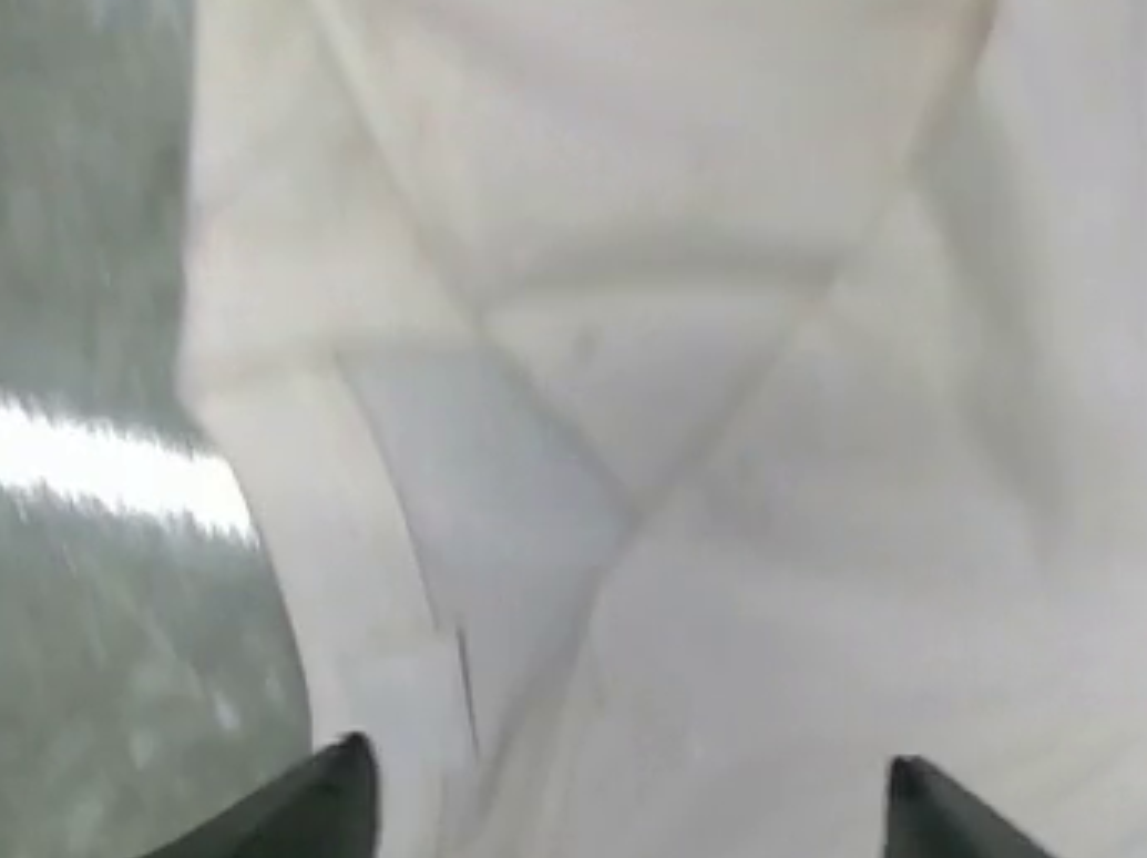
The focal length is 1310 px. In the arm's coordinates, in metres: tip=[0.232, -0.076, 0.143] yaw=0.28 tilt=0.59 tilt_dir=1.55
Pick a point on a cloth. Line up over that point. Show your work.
Cloth: at (1102, 327)
Going straight down, the gripper lands at: (531, 511)
Error right in the picture ≈ 0.126 m
Error up in the picture ≈ 0.039 m
Picture right, in the arm's axes = (cos(yaw), sin(yaw)) = (cos(0.28), sin(0.28)) = (0.961, 0.276)
Picture up, in the arm's axes = (-sin(yaw), cos(yaw)) = (-0.276, 0.961)
Move = error right × picture right + error up × picture up = 0.126 × (0.961, 0.276) + 0.039 × (-0.276, 0.961) = (0.110, 0.072) m
Goal = tip + move = (0.232, -0.076) + (0.110, 0.072) = (0.342, -0.004) m
Distance to move = √(0.110² + 0.072²) = 0.131 m
Already lined up (within 0.02 m)? 0.131 ≥ 0.02, so no
